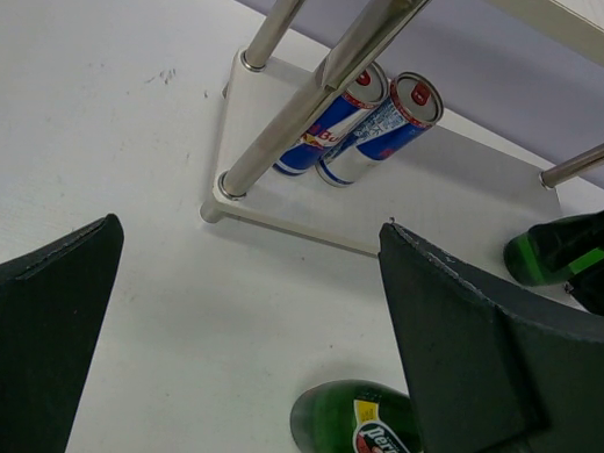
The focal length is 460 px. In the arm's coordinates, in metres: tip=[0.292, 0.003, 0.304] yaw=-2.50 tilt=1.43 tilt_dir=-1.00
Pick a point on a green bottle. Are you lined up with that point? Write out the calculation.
Green bottle: at (350, 415)
Where the gripper would land if lowered vertically: (112, 356)
Offset right in the picture: about 0.172 m
Offset up in the picture: about -0.041 m
Picture right, in the arm's axes = (cos(yaw), sin(yaw)) = (cos(-2.50), sin(-2.50)) = (-0.801, -0.598)
Picture up, in the arm's axes = (-sin(yaw), cos(yaw)) = (0.598, -0.801)
Move = offset right * picture right + offset up * picture up = 0.172 * (-0.801, -0.598) + (-0.041) * (0.598, -0.801) = (-0.162, -0.070) m
New position = tip + move = (0.292, 0.003) + (-0.162, -0.070) = (0.130, -0.067) m
Distance to move = sqrt((-0.162)^2 + (-0.070)^2) = 0.176 m
Lined up (within 0.02 m)? 0.176 >= 0.02, so no
